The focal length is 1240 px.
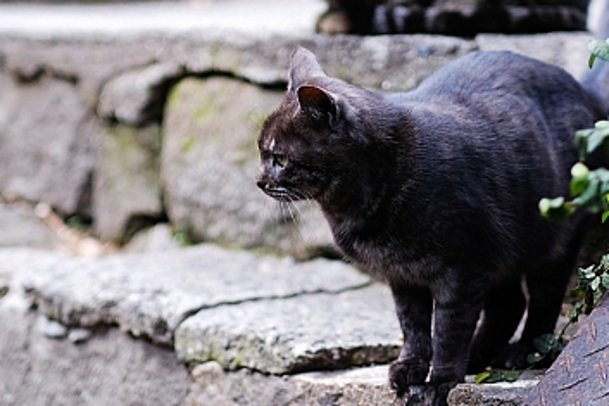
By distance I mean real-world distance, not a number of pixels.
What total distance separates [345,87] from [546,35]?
1.11 meters

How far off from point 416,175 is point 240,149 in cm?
146

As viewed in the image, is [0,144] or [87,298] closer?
[87,298]

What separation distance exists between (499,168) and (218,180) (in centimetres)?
155

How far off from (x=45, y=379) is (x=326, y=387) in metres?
1.23

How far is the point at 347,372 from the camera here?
10.3 ft

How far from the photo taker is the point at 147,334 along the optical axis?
3617 millimetres

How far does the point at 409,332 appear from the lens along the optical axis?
9.50ft

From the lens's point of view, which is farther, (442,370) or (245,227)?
(245,227)

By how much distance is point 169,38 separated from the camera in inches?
175

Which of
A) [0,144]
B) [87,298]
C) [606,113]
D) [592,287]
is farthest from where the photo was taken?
[0,144]

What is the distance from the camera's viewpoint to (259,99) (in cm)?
412

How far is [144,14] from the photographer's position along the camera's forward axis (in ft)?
18.5

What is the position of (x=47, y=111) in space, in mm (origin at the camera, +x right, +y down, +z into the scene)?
(-1053, -375, 5059)

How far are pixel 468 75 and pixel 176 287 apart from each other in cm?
117

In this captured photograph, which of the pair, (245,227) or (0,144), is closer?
(245,227)

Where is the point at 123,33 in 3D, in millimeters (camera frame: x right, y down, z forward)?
(-688, -642, 4679)

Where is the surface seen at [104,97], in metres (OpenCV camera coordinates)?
(-0.76, -0.40, 4.71)

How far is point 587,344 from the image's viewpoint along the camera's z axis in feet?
8.45

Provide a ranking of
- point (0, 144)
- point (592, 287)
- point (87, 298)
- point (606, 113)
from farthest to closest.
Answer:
point (0, 144), point (87, 298), point (606, 113), point (592, 287)

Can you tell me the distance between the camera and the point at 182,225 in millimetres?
4380

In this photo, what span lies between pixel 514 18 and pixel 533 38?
132 mm

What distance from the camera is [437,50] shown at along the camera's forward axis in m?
3.77
